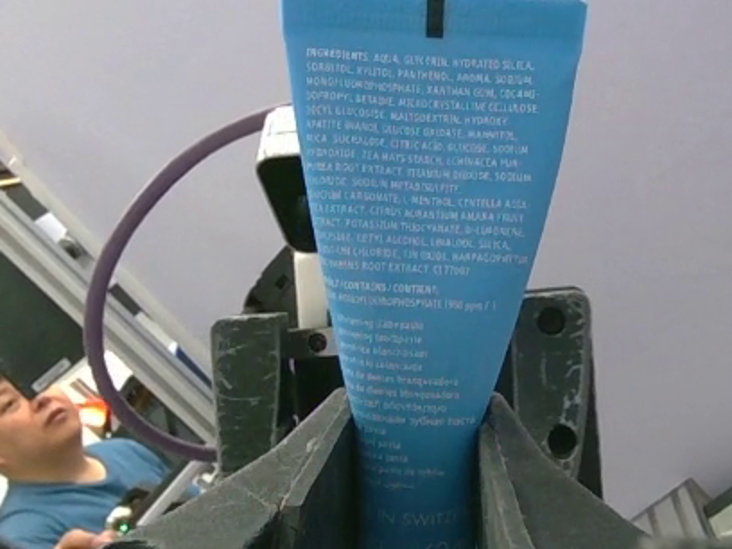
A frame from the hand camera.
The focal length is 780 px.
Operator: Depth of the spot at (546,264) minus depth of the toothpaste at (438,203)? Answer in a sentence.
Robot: The spot at (546,264) is 61.2 centimeters farther back.
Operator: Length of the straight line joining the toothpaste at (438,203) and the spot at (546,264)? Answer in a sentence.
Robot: It comes to 63.3 centimeters.
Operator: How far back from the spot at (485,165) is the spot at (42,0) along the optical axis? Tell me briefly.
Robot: 67.4 centimeters farther.
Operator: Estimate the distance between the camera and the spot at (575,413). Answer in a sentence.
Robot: It's roughly 19.9 centimeters from the lens.
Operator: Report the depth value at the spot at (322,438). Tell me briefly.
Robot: Depth: 11.5 centimeters.
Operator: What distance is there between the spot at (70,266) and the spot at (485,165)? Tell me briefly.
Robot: Straight line: 74.2 centimeters.
